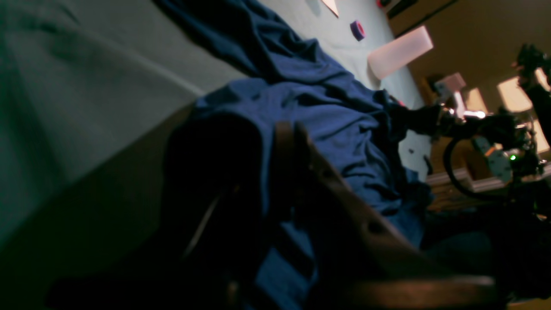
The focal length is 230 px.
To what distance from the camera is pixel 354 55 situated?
0.554 metres

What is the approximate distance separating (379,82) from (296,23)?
1.219 feet

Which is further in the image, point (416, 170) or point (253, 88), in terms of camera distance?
point (416, 170)

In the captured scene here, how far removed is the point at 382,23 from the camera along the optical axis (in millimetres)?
951

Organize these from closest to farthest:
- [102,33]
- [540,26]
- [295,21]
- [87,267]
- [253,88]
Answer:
[87,267] → [102,33] → [253,88] → [295,21] → [540,26]

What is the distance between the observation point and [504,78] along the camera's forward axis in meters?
2.296

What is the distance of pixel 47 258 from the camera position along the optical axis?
0.346ft

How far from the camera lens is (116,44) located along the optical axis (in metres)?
0.156

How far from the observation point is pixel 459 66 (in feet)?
8.059

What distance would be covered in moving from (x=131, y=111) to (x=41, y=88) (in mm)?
42

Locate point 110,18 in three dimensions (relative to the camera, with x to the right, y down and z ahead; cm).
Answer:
(-11.6, -9.5, 15.8)

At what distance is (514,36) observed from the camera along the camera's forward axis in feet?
7.133

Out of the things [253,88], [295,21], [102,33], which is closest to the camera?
[102,33]

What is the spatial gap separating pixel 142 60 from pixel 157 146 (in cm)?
6.4

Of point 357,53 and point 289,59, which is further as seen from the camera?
point 357,53

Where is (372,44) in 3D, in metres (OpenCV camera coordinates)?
(0.281, -0.345, 0.710)

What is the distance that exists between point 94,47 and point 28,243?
0.116 metres

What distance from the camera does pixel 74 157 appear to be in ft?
0.404

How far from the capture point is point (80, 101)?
0.132m

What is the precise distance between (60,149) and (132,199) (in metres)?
0.043

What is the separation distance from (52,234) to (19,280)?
20mm

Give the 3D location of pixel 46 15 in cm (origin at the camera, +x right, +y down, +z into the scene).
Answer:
(-13.4, -8.2, 13.1)

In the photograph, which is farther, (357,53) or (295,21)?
(357,53)
